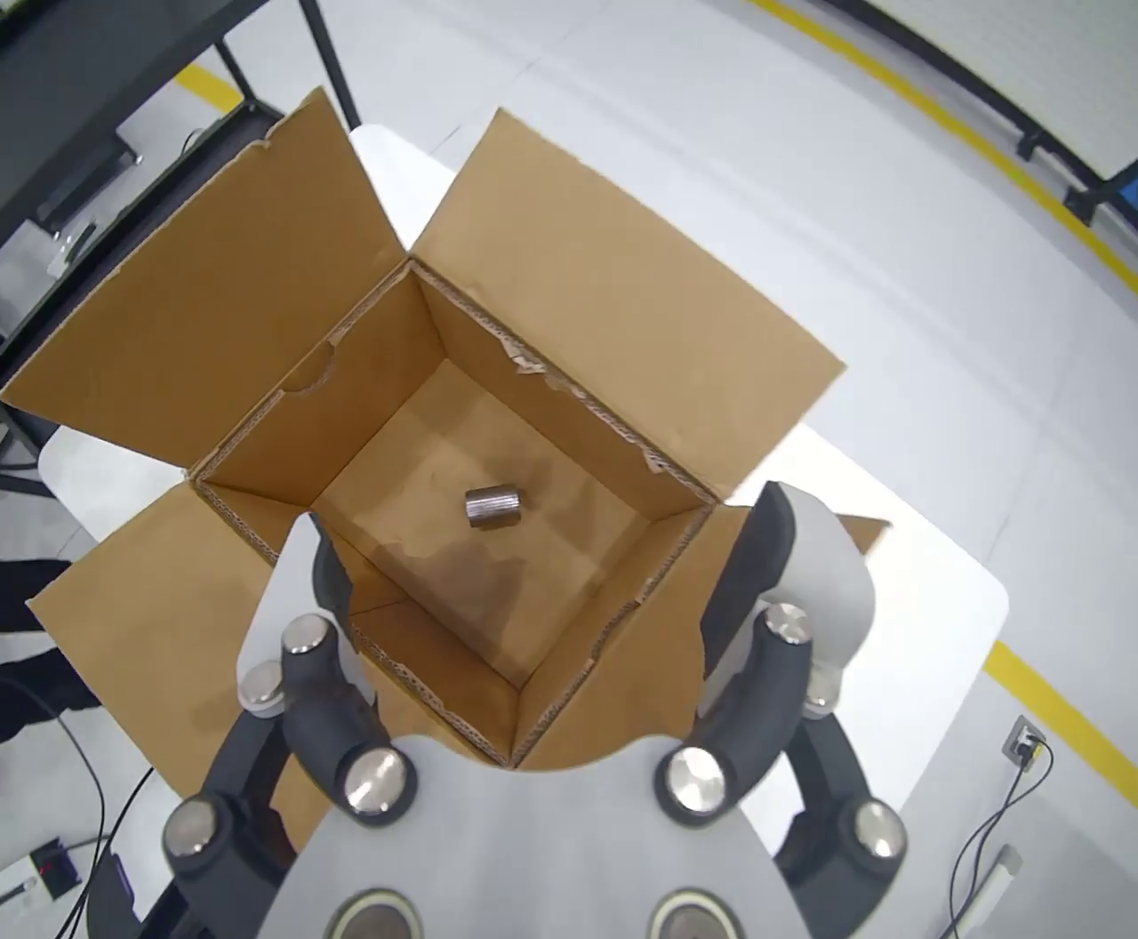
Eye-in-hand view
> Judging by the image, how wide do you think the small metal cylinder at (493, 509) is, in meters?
Roughly 0.056 m.
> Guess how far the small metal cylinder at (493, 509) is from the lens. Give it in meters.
Roughly 0.419 m.
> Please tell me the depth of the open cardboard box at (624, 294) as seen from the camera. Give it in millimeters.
Roughly 294 mm.
